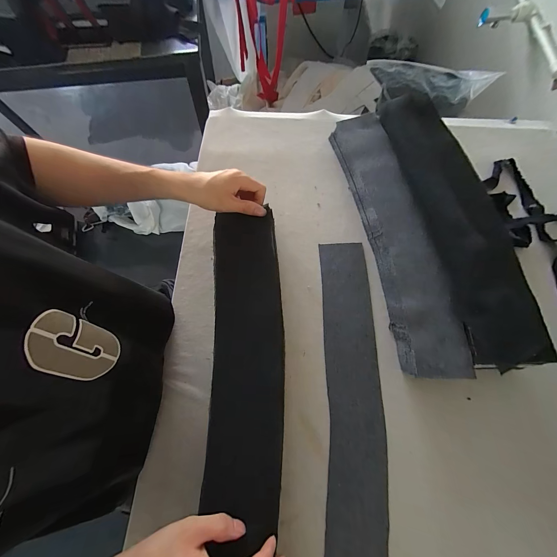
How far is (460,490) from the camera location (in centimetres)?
37.3

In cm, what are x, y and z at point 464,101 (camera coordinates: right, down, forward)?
(52.5, -49.8, 70.9)

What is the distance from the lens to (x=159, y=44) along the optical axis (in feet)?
2.48

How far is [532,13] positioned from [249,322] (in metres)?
1.11

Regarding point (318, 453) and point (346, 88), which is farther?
point (346, 88)

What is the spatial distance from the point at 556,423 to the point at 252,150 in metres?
0.71

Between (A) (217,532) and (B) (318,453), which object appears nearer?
(A) (217,532)

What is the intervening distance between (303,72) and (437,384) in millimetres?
1181

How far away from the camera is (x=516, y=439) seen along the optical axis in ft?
1.24

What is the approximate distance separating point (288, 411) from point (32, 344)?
0.33 m

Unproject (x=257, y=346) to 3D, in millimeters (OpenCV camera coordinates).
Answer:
(-38, 124, 458)

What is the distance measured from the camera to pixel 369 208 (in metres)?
0.47

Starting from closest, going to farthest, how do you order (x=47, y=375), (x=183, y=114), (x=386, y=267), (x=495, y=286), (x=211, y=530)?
(x=47, y=375) < (x=211, y=530) < (x=495, y=286) < (x=386, y=267) < (x=183, y=114)

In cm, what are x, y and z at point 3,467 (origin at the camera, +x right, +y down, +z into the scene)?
(-20.3, 13.9, 18.5)

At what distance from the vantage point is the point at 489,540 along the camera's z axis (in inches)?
13.91

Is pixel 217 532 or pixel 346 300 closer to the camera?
pixel 217 532

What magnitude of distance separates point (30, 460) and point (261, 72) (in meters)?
1.19

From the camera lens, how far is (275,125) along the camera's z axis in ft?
1.92

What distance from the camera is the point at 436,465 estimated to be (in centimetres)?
37.8

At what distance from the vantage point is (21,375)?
19.7 cm

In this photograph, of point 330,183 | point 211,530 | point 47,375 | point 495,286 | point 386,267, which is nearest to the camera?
point 47,375

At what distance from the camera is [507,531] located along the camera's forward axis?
355 millimetres

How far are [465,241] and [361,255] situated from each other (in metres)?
0.16
